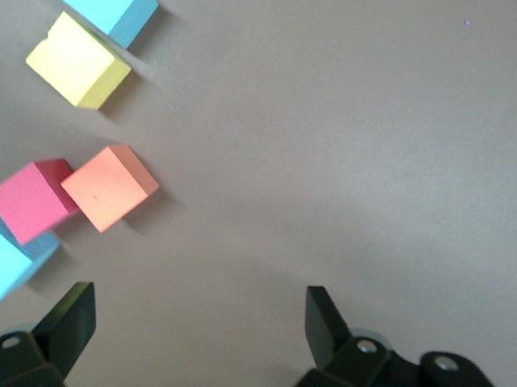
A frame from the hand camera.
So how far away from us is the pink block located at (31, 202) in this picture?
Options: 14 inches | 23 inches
14 inches
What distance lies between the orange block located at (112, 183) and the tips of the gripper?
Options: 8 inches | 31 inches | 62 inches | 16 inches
8 inches
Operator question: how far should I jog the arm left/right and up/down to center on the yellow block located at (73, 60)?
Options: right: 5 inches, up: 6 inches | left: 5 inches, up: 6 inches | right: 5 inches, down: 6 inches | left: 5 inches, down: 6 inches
left: 5 inches, up: 6 inches
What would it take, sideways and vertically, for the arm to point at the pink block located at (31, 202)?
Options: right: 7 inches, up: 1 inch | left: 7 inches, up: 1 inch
left: 7 inches, up: 1 inch
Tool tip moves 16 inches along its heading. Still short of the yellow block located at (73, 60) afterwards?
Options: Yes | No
No
